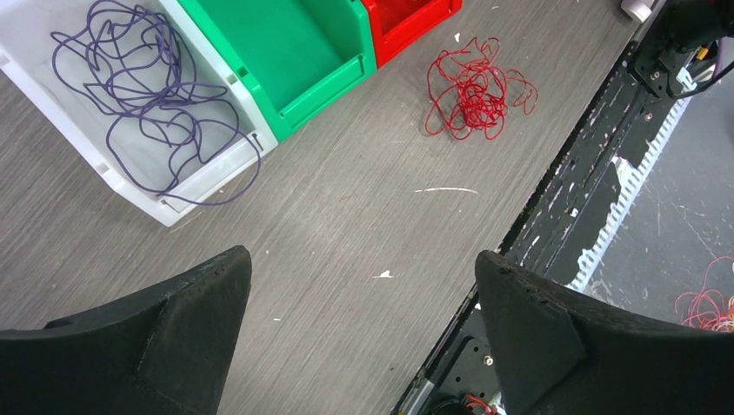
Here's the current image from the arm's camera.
Let me know the depth of the spot at pixel (98, 286). Answer in centimeters.
Answer: 33.2
Let me know the depth of the spot at pixel (634, 293). Answer in centimeters.
Answer: 51.0
Let me know the depth of the spot at pixel (310, 156). Answer in centimeters.
Answer: 38.3
Let me know the depth of the spot at pixel (101, 139). Answer in centimeters.
Answer: 28.1
Let me know the depth of the spot at pixel (176, 120). Answer in centimeters.
Answer: 33.9
